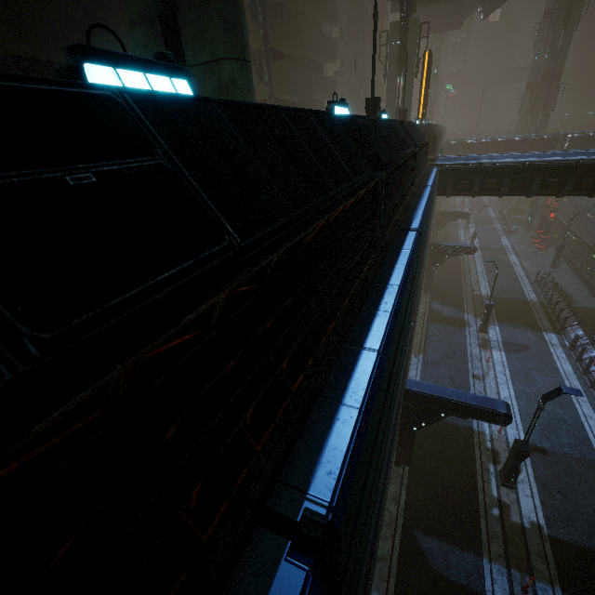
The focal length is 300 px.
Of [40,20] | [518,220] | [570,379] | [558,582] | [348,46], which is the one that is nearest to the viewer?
[40,20]

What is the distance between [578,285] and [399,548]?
1159 inches

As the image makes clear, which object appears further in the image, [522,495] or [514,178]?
[514,178]

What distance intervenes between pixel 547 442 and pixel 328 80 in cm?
3196

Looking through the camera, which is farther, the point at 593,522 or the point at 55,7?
the point at 593,522

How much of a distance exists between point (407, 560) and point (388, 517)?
1.44 meters

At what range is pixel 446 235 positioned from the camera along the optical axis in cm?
4275

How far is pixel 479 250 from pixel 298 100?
2740cm

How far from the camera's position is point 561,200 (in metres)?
41.0

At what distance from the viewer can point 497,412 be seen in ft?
34.4

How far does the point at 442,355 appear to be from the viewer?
20438mm

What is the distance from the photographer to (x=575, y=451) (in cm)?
1396

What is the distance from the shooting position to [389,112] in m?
25.7

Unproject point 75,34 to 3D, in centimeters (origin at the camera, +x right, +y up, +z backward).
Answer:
(-690, 817, -926)

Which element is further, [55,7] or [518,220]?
[518,220]

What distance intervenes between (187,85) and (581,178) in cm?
1931

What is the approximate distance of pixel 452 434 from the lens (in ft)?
49.7

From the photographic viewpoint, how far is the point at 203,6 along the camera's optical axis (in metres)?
4.43

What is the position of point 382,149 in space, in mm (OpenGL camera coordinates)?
(1490, 2597, -5211)

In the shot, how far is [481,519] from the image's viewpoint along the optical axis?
38.8ft

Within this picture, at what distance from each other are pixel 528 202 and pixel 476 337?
45387mm

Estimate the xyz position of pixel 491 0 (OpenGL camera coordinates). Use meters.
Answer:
(23.64, 36.22, -36.28)

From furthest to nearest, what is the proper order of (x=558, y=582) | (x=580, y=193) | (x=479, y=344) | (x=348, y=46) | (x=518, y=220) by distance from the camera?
(x=518, y=220) > (x=348, y=46) > (x=479, y=344) > (x=580, y=193) > (x=558, y=582)
